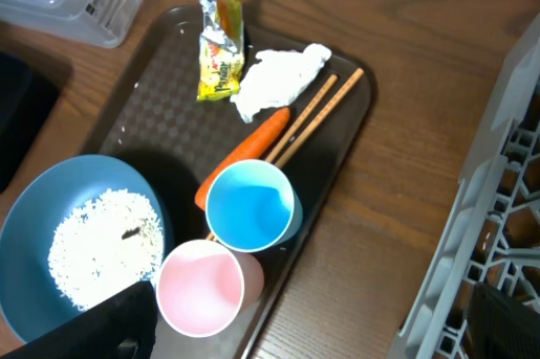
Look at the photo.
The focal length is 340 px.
How far does the arm still need to advance before the fingertips are even with the cup at (211, 277) in centimetres? Don't use digits.
sixteen centimetres

Tell me whether the jaws would still fall short of the carrot once pushed 20 centimetres along their axis.
yes

Need to know: does aligning with the small light blue dish at (34, 307) require a leftward move of the jaws?
yes

In the left-right direction, how far is the cup at (211, 277) from the fingers in centimetres? Don't use digits.
left by nine centimetres

How much further along its pointing direction must the tool tip go to reach the level of the brown serving tray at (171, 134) in centimetres? Don't use digits.
thirty-two centimetres

